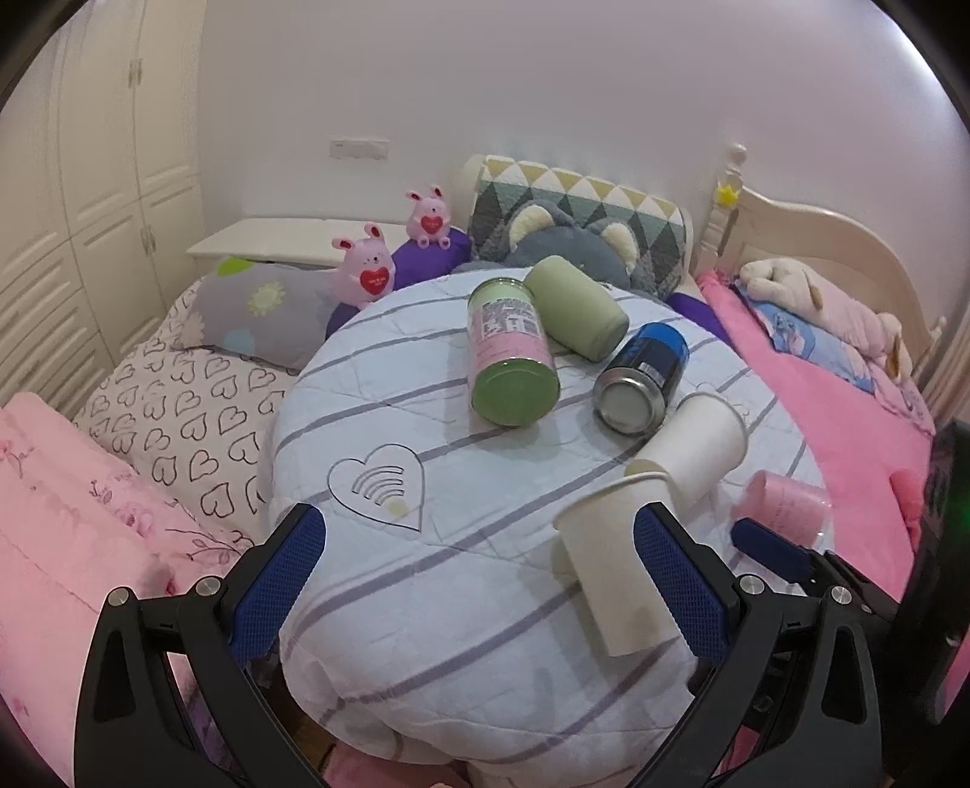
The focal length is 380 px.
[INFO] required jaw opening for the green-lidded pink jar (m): 0.059
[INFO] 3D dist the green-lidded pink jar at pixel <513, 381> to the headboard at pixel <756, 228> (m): 1.298
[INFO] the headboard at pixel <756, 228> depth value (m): 0.930
